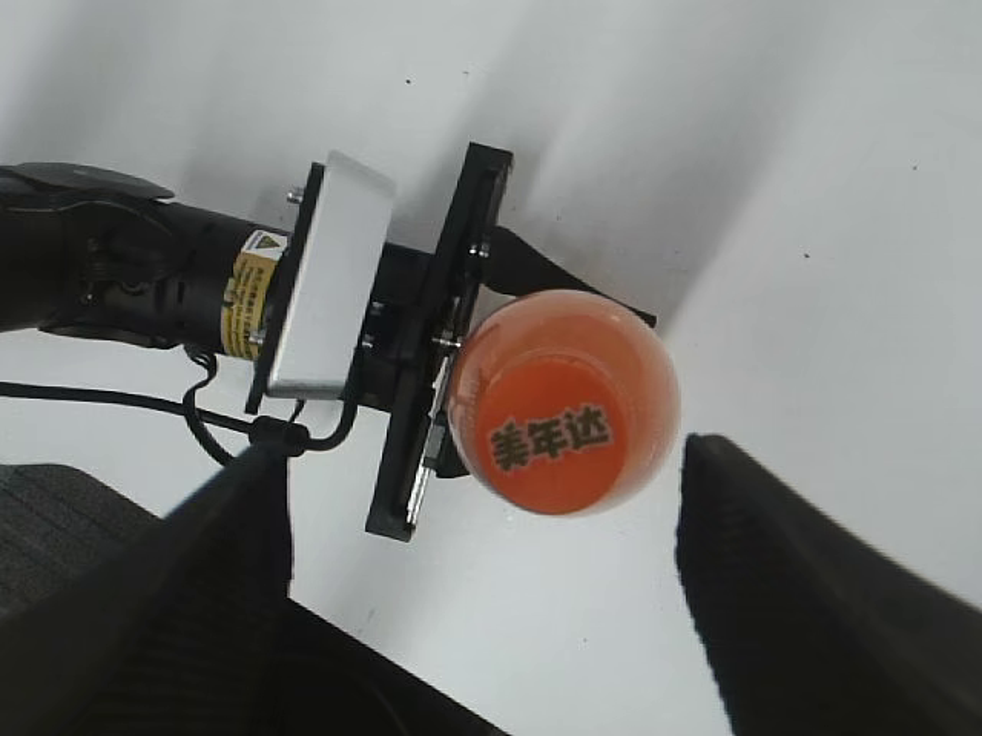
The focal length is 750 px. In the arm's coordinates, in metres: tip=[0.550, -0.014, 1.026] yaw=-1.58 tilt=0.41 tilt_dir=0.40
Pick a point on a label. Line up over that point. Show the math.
Label: pixel (257, 261)
Where the gripper would land: (497, 480)
Gap right in the image ≈ -0.110 m
Gap up in the image ≈ 0.046 m
Image right, in the arm's axes = (cos(yaw), sin(yaw)) = (cos(-1.58), sin(-1.58)) = (-0.009, -1.000)
Image up, in the arm's axes = (-sin(yaw), cos(yaw)) = (1.000, -0.009)
Move = gap right · image right + gap up · image up = -0.110 · (-0.009, -1.000) + 0.046 · (1.000, -0.009) = (0.047, 0.110) m
New position = tip + move = (0.550, -0.014) + (0.047, 0.110) = (0.597, 0.096) m
Distance to move = √(0.047² + 0.110²) = 0.120 m
Lined up before the move (within 0.02 m)? 0.120 ≥ 0.02, so no
